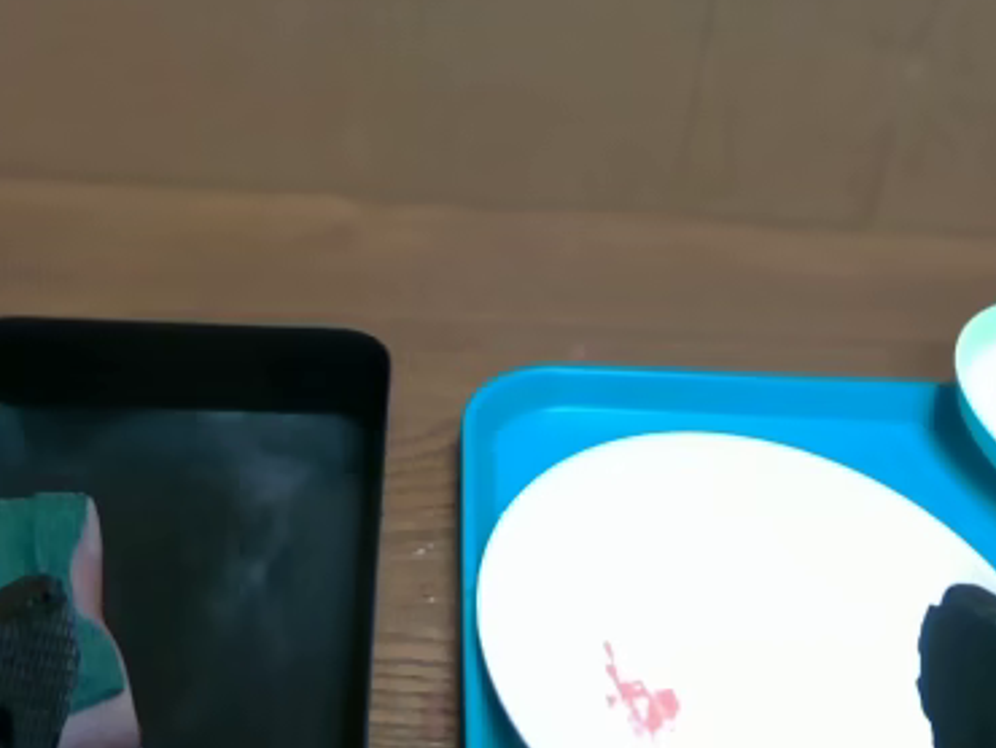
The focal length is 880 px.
How far must the end effector move forward until its tips are level with the white plate at (741,612)?
A) 16.0 cm B) 28.4 cm
-> A
Which direction and how far sideways to align the fingertips with the white plate at (741,612)?
A) 8.5 cm to the right B) 8.5 cm to the left
-> A
